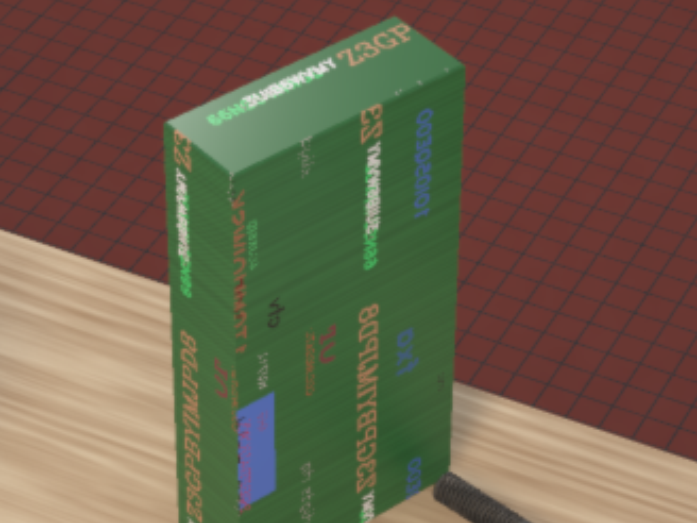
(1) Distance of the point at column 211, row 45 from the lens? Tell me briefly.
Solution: 2.38 metres from the camera.
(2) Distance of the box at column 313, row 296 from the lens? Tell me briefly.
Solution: 1.02 metres from the camera.
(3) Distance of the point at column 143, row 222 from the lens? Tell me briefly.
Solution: 2.22 metres from the camera.
